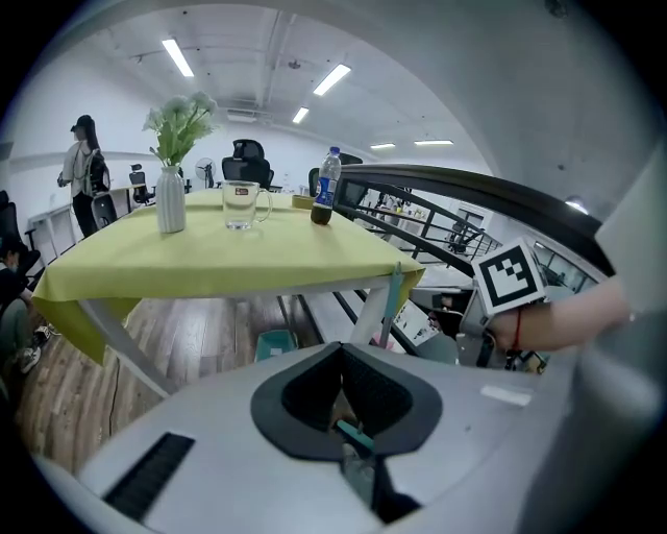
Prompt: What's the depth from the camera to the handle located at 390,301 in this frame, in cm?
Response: The distance between the lens and the handle located at 390,301 is 33 centimetres.

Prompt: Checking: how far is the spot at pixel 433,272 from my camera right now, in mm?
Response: The camera sees the spot at pixel 433,272 at a depth of 2277 millimetres.

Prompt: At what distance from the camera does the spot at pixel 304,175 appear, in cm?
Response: Relative to the camera, the spot at pixel 304,175 sits at a depth of 514 centimetres.

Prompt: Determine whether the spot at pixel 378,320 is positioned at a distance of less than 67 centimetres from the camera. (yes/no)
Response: Yes.

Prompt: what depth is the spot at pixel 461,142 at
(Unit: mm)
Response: The spot at pixel 461,142 lies at roughly 2992 millimetres from the camera.

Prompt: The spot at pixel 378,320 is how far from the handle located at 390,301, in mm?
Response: Measured in 3D, the distance from the handle located at 390,301 to the spot at pixel 378,320 is 149 millimetres.

